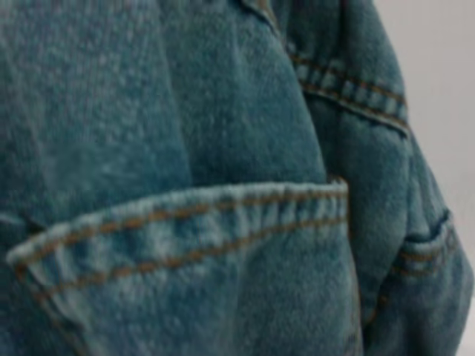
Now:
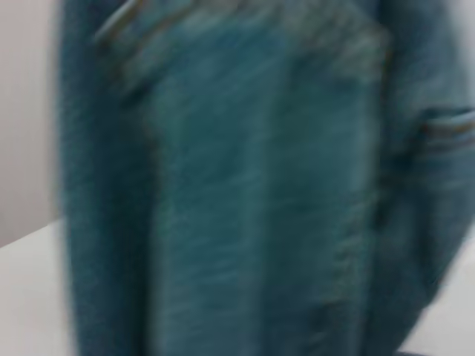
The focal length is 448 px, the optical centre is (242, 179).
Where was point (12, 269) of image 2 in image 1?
out of view
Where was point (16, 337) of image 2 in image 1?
out of view
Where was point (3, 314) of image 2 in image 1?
out of view
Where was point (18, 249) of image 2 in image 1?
out of view
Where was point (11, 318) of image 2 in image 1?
out of view
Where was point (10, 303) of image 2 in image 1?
out of view
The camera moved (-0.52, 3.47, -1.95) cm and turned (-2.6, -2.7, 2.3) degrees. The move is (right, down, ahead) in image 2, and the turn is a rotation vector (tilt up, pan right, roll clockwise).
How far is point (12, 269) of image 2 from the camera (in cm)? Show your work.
Match in image 1: out of view, so can't triangulate
Depth by eye ≈ 47.8 cm
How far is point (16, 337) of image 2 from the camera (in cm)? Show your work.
Match in image 1: out of view, so can't triangulate
Depth by eye ≈ 35.3 cm
